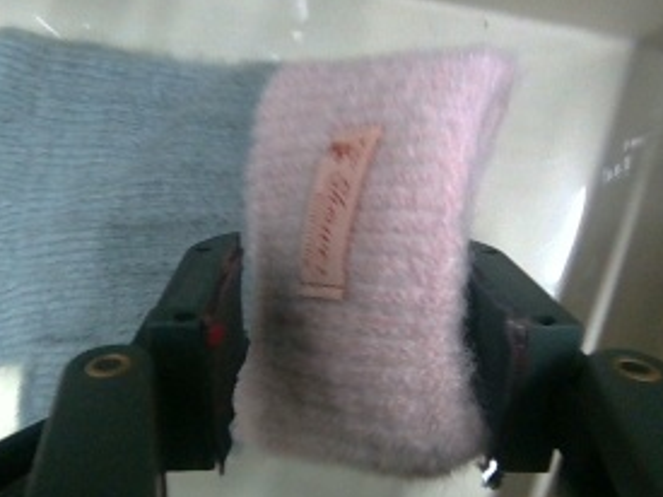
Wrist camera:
I want to know how far the fuzzy pink cuff @ column 372, row 307 is from the camera. Use millimetres.
It's roughly 91 millimetres from the lens.
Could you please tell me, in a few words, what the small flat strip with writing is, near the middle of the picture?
A pink fabric label
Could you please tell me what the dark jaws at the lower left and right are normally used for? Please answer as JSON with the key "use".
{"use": "gripping and holding objects"}
What is the Euclidean distance between the fuzzy pink cuff @ column 372, row 307 and pixel column 377, row 1? Use millimetres.
Roughly 96 millimetres.
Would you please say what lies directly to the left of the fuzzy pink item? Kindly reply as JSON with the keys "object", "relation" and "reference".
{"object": "grey knit fabric", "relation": "next to, on the left", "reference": "fuzzy pink item"}
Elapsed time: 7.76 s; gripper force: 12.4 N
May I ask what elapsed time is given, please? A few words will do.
7.76 s
